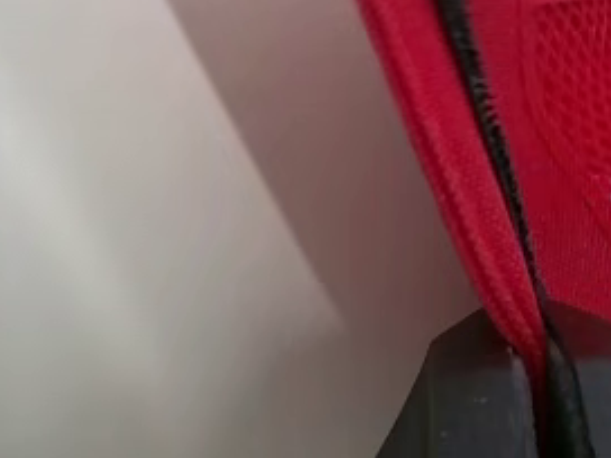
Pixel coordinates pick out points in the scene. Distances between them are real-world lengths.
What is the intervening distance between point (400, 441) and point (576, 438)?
0.014 m

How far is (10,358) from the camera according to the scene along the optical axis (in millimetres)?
80

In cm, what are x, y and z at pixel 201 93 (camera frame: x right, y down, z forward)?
(-1.1, -1.5, 10.1)

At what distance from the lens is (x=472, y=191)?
81 millimetres

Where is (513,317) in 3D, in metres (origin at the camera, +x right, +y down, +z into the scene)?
(0.019, 0.008, 0.078)

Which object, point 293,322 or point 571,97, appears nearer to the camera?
point 293,322

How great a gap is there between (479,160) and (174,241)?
0.032m

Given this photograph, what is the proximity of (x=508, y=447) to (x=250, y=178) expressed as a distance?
0.047 meters

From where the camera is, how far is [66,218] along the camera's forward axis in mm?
87

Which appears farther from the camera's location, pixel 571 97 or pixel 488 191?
pixel 571 97

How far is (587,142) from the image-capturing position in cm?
12.1

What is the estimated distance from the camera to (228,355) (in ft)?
0.298

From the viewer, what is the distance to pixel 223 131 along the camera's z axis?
0.331 ft

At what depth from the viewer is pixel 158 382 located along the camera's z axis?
0.086 meters

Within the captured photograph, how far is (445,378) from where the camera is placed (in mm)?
73

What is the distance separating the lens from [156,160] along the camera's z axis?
9.4 centimetres

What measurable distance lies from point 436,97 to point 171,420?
4.0cm

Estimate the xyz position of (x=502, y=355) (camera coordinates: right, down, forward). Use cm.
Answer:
(1.7, 1.1, 7.5)

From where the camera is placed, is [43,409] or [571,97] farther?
[571,97]

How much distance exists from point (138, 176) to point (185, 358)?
0.019m

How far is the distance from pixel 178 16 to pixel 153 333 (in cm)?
3.7
